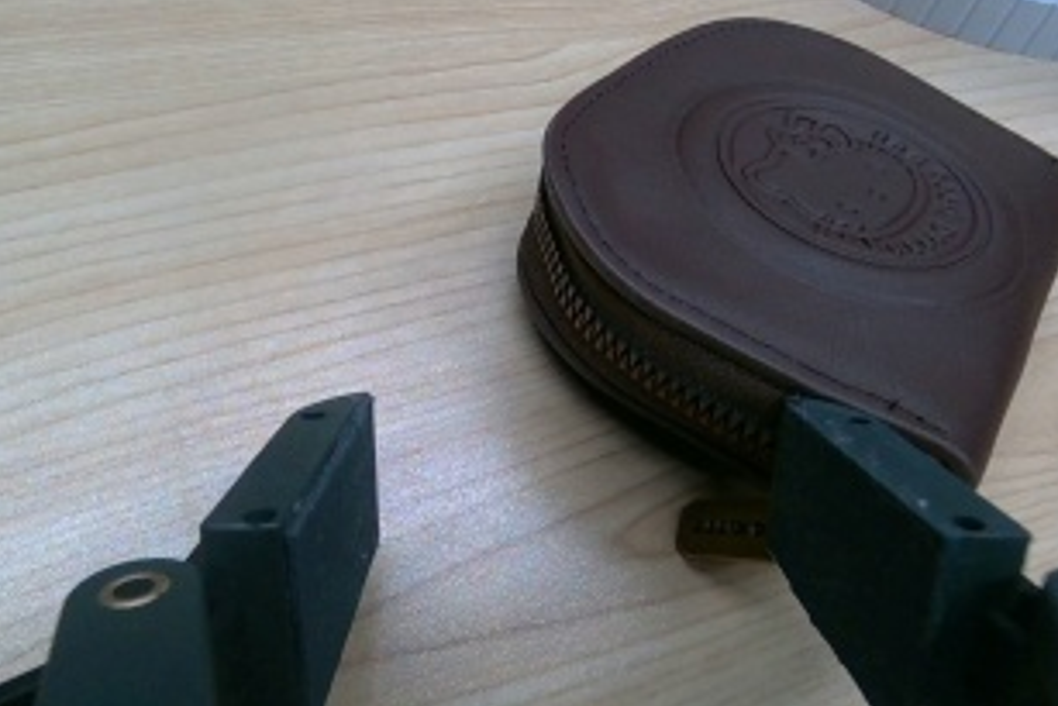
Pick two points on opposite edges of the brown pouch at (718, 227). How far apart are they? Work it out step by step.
Actual span ~ 8.4 cm
Edge pixels: (547, 162), (1030, 346)
Span in the image = sqrt((1030 - 547)**2 + (346 - 162)**2) = 517 px
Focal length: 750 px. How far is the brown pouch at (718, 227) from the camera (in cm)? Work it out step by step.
Depth = focal length * actual span / span in the image = 750 * 8.4 / 517 = 12.2 cm
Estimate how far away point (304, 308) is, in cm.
13.9
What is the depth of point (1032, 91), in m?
0.216
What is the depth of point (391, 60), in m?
0.183
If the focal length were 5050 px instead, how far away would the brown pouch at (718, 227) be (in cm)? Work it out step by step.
Depth = focal length * actual span / span in the image = 5050 * 8.4 / 517 = 82.1 cm
